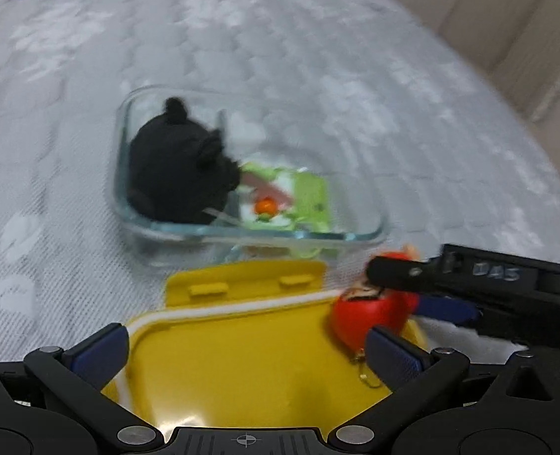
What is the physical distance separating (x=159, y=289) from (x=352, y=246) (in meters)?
0.127

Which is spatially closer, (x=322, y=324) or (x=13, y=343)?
(x=13, y=343)

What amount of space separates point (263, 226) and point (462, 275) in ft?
0.433

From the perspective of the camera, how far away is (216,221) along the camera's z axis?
9.02 inches

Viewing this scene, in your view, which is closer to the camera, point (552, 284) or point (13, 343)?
point (552, 284)

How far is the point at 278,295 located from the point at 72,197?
0.161 meters

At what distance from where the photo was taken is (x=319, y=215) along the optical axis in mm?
298

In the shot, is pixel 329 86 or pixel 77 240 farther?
pixel 329 86

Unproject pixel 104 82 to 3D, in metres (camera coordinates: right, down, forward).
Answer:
(-0.172, -0.148, 0.323)

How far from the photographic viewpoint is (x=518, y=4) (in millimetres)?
1246

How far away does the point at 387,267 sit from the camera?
0.680 feet

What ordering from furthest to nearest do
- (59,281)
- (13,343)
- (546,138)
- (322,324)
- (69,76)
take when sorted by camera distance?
(546,138) → (69,76) → (322,324) → (59,281) → (13,343)

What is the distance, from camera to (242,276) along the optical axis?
0.767 feet

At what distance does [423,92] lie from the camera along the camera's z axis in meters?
0.599

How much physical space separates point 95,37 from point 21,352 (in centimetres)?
37.3

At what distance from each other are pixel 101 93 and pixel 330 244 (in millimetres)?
258

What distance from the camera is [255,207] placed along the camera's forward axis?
0.822 ft

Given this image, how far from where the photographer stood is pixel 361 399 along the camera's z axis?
0.729 feet

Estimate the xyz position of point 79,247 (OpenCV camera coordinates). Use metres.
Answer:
(-0.129, 0.012, 0.215)

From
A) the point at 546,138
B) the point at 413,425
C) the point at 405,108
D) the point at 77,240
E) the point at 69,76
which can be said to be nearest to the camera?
the point at 413,425

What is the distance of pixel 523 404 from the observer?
6.2 cm

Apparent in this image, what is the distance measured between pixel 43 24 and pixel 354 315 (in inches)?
19.35

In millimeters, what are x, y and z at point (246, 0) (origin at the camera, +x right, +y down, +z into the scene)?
(-53, -422, 597)
